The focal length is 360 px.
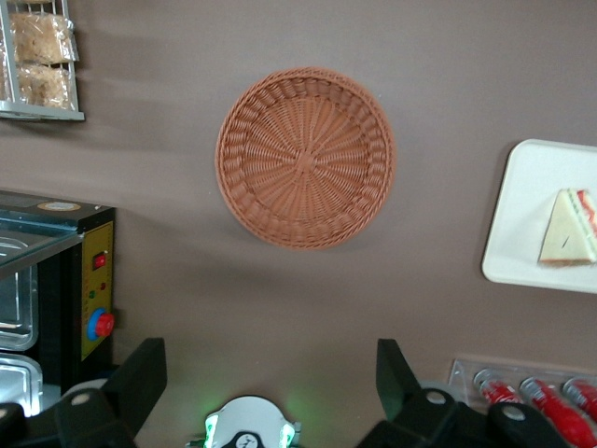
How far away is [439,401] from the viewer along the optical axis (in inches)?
3.99

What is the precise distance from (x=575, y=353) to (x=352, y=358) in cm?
45.5

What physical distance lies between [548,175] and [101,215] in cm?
79.1

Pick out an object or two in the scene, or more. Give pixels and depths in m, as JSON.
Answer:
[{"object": "basket", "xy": [306, 157], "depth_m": 0.631}]

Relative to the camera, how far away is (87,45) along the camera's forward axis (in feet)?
1.976

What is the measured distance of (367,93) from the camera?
1.844ft

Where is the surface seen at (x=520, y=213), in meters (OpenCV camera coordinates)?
(0.404, -0.029, 0.663)

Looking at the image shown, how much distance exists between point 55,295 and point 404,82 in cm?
66.6

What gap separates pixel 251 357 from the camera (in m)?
0.739

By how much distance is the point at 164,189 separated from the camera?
65.8cm

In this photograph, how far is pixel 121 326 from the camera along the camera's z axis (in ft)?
2.372

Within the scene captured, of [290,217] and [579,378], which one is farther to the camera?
[579,378]

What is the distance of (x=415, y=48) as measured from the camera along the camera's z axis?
0.602 meters

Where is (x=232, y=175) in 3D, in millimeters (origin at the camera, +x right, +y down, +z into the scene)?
(-116, -92, 618)

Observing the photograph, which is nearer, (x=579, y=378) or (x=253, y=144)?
(x=253, y=144)

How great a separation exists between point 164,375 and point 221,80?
56.5cm

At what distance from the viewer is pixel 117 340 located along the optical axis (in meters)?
0.730
